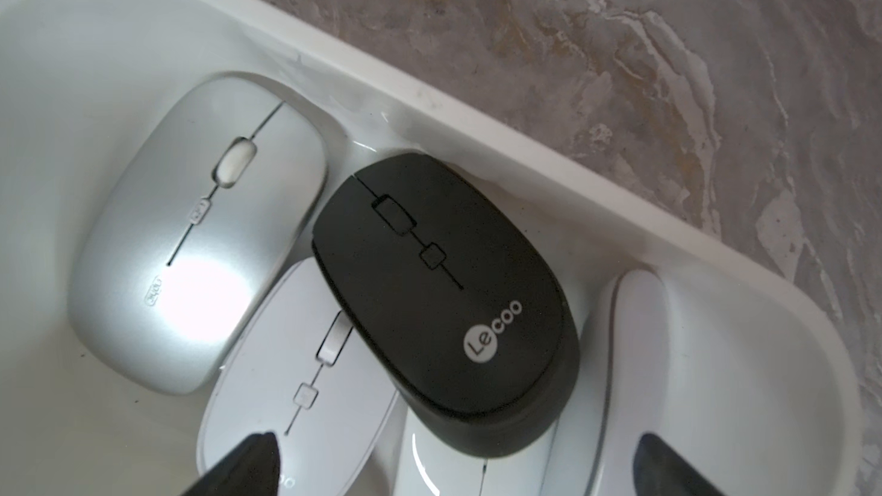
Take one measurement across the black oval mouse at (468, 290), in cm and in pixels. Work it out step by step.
True span: about 5.5 cm
Opposite edges: (376, 354), (532, 246)
Apparent span = sqrt((532 - 376)^2 + (354 - 246)^2) = 190 px
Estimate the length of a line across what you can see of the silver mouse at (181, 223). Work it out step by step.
True span: about 5.9 cm
Opposite edges: (118, 182), (272, 283)
Apparent span = sqrt((272 - 118)^2 + (283 - 182)^2) = 184 px
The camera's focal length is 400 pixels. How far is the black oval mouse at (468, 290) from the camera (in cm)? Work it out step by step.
Depth = focal length * true span / apparent span = 400 * 5.5 / 190 = 11.6 cm
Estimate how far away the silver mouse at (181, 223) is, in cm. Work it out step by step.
Depth = focal length * true span / apparent span = 400 * 5.9 / 184 = 12.8 cm
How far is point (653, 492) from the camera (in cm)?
8.7
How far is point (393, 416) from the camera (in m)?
0.163
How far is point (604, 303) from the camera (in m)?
0.137
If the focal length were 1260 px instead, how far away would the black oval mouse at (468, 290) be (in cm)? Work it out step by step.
Depth = focal length * true span / apparent span = 1260 * 5.5 / 190 = 36.5 cm
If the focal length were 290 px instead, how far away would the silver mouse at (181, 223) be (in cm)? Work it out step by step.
Depth = focal length * true span / apparent span = 290 * 5.9 / 184 = 9.3 cm
